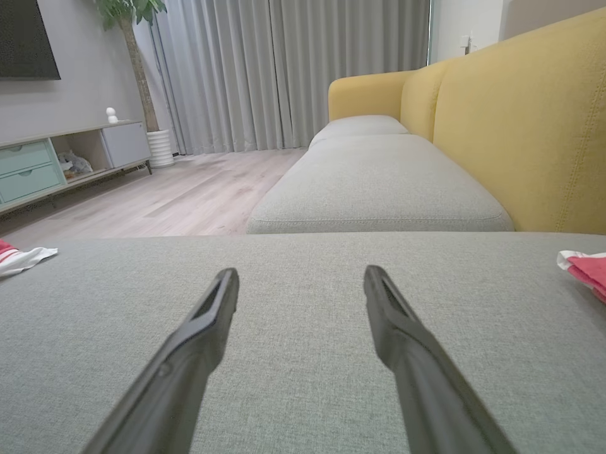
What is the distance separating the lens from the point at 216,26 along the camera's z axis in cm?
344.4

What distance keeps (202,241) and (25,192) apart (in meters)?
2.072

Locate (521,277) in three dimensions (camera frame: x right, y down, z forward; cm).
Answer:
(22.6, 5.2, 32.0)

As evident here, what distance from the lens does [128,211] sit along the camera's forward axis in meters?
1.978

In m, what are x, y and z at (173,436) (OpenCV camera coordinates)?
(-0.025, 0.041, 0.056)

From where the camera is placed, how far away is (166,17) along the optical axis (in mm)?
3483

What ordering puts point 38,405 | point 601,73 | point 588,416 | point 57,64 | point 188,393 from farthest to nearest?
1. point 57,64
2. point 601,73
3. point 38,405
4. point 588,416
5. point 188,393

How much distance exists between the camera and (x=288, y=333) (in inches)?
10.19

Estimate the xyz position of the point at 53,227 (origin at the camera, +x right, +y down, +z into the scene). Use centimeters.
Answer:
(-149.2, 0.0, 181.3)

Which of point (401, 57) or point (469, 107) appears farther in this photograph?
point (401, 57)

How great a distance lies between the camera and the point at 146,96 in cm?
315.4

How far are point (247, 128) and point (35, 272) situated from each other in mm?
3572

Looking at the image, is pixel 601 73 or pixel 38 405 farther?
pixel 601 73

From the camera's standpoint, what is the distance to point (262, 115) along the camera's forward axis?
3.689 metres

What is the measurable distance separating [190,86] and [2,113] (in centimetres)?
200.3

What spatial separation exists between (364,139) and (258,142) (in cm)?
262.3

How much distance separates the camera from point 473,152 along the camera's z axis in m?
0.919

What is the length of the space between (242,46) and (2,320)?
148.26 inches

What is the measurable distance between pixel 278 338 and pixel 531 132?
64.5cm

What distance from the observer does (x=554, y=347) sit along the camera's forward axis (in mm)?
228

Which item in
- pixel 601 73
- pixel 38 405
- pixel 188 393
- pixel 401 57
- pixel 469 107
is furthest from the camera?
pixel 401 57

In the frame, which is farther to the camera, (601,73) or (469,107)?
(469,107)

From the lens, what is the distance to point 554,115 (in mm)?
540
